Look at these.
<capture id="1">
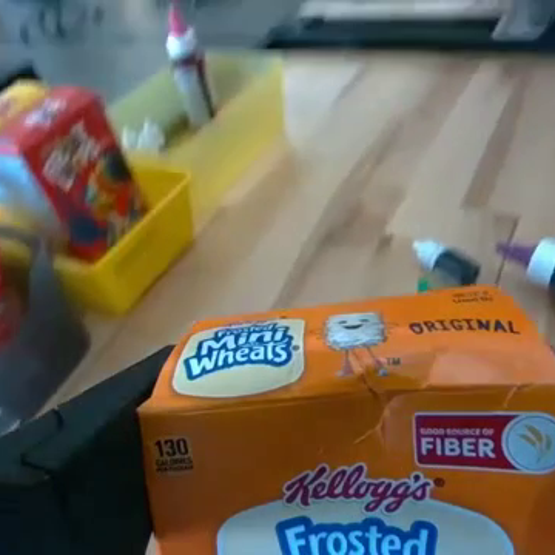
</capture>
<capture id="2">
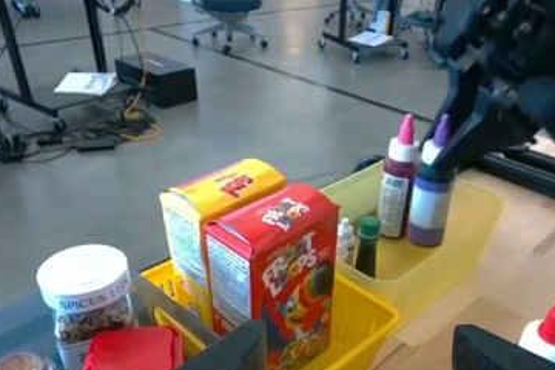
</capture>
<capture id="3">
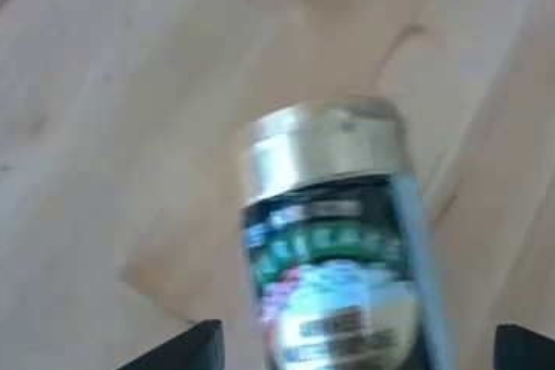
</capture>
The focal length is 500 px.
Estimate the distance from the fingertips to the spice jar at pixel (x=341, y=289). 29 mm from the fingertips.
